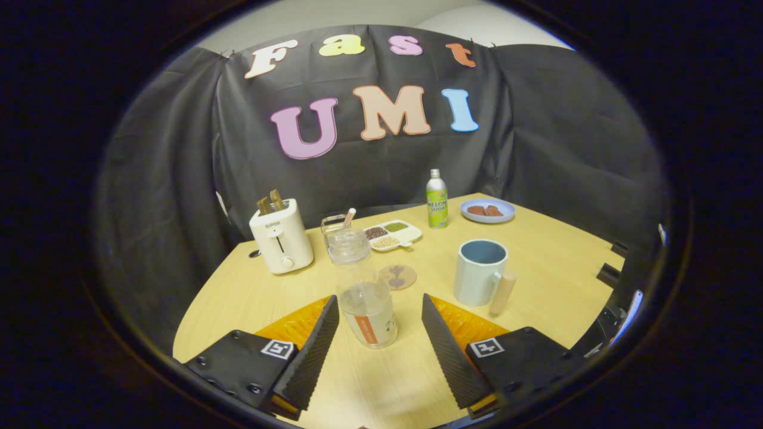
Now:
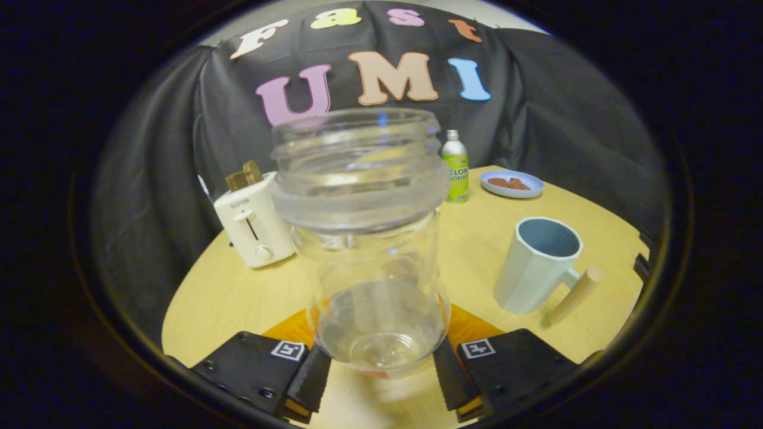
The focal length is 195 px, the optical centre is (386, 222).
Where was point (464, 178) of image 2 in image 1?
[443, 208]
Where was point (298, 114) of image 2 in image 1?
[308, 144]
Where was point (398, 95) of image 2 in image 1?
[395, 130]
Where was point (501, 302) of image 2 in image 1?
[457, 298]
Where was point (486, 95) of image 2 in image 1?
[474, 125]
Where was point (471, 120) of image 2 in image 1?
[459, 150]
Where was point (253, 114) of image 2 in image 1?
[268, 140]
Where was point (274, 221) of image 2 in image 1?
[297, 239]
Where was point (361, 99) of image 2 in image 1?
[363, 134]
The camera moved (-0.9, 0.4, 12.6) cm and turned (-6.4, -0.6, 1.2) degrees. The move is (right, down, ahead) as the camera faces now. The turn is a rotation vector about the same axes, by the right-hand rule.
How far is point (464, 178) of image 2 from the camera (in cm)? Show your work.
Match in image 1: (443, 208)
Lens distortion: too large to triangulate
Depth by eye ≈ 39.9 cm
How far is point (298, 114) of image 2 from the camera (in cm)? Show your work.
Match in image 1: (308, 144)
Lens distortion: too large to triangulate
Depth by eye ≈ 53.3 cm
